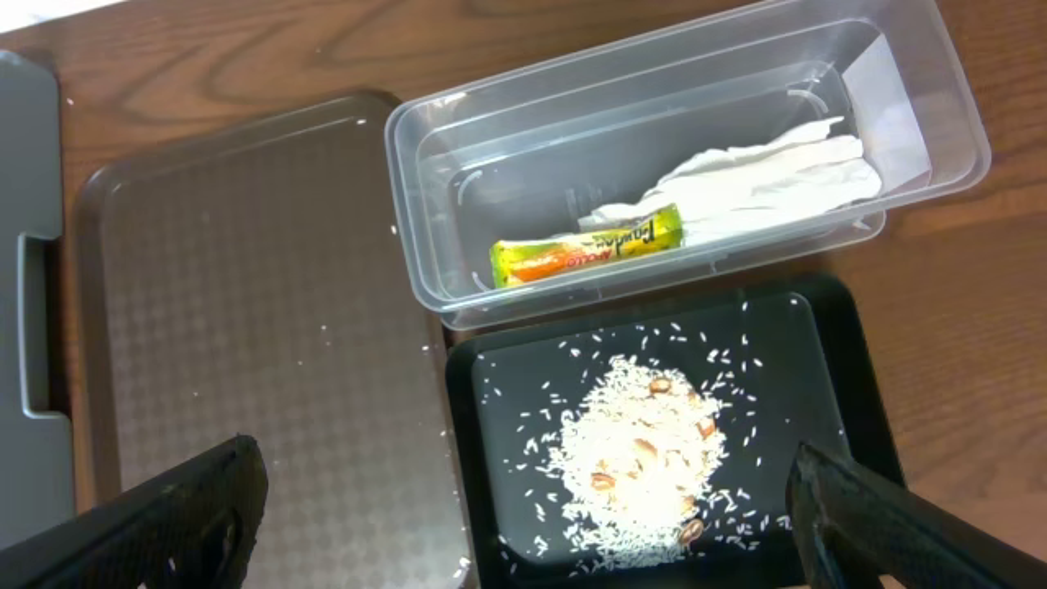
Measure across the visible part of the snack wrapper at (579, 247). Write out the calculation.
Real size ≈ 13.2 cm
Opposite edges: (493, 266), (682, 226)
Size in the image = √((682 − 493)² + (266 − 226)²) = 193 px
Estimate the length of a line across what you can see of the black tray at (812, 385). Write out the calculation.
Real size ≈ 28.3 cm
Opposite edges: (465, 486), (885, 416)
Size in the image = √((885 − 465)² + (486 − 416)²) = 426 px
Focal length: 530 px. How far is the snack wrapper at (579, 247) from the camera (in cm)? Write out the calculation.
Distance from the camera = focal length × real size / size in the image = 530 × 13.2 / 193 = 36.2 cm
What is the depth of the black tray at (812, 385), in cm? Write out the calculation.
Distance from the camera = focal length × real size / size in the image = 530 × 28.3 / 426 = 35.2 cm
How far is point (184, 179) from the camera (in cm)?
45.0
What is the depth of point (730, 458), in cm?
36.1
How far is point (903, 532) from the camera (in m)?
0.068
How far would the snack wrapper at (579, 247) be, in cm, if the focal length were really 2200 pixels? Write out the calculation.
Distance from the camera = focal length × real size / size in the image = 2200 × 13.2 / 193 = 150.5 cm
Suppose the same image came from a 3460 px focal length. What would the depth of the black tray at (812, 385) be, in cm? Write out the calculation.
Distance from the camera = focal length × real size / size in the image = 3460 × 28.3 / 426 = 229.9 cm
